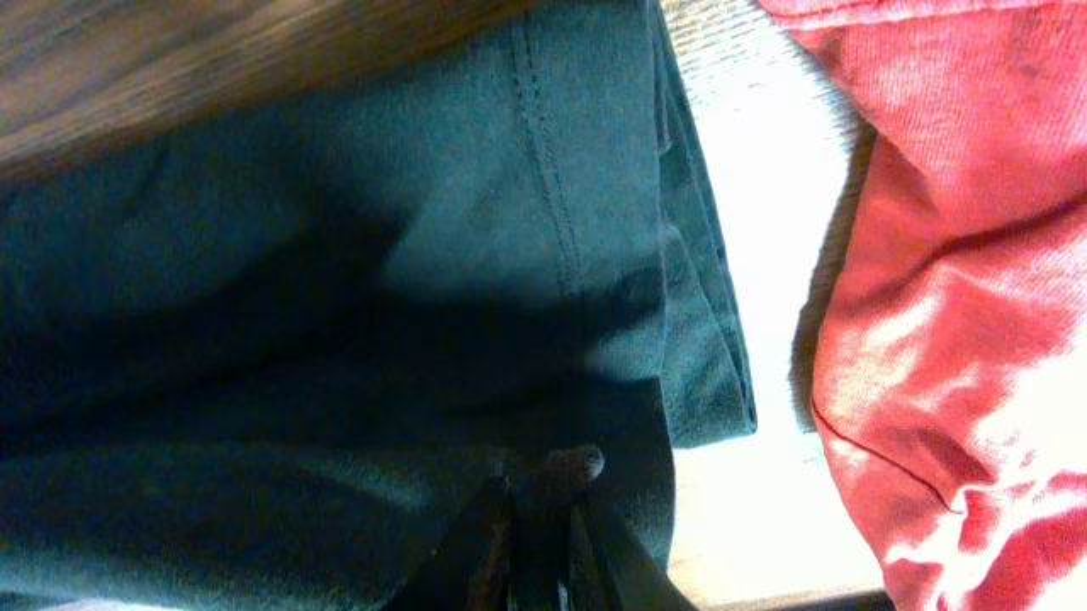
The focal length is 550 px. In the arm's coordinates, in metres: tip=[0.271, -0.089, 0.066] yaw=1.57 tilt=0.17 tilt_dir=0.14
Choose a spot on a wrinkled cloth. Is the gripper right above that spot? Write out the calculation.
Wrinkled cloth: at (376, 291)
Going straight down, the gripper lands at: (534, 298)
Error right in the image ≈ -0.043 m
Error up in the image ≈ 0.002 m
Image right, in the arm's axes = (cos(yaw), sin(yaw)) = (cos(1.57), sin(1.57)) = (0.001, 1.000)
Image up, in the arm's axes = (-sin(yaw), cos(yaw)) = (-1.000, 0.001)
Move = error right × image right + error up × image up = -0.043 × (0.001, 1.000) + 0.002 × (-1.000, 0.001) = (-0.002, -0.043) m
Target = tip + move = (0.271, -0.089) + (-0.002, -0.043) = (0.269, -0.132) m
Length of the move = √((-0.002)² + (-0.043)²) = 0.043 m
Lined up (within 0.02 m)? 0.043 ≥ 0.02, so no
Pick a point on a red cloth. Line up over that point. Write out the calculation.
Red cloth: at (948, 397)
Going straight down, the gripper lands at: (534, 298)
Error right in the image ≈ 0.109 m
Error up in the image ≈ -0.019 m
Image right, in the arm's axes = (cos(yaw), sin(yaw)) = (cos(1.57), sin(1.57)) = (0.001, 1.000)
Image up, in the arm's axes = (-sin(yaw), cos(yaw)) = (-1.000, 0.001)
Move = error right × image right + error up × image up = 0.109 × (0.001, 1.000) + (-0.019) × (-1.000, 0.001) = (0.019, 0.109) m
Target = tip + move = (0.271, -0.089) + (0.019, 0.109) = (0.290, 0.020) m
Length of the move = √(0.019² + 0.109²) = 0.111 m
Lined up to begin with (within 0.02 m)? 0.111 ≥ 0.02, so no
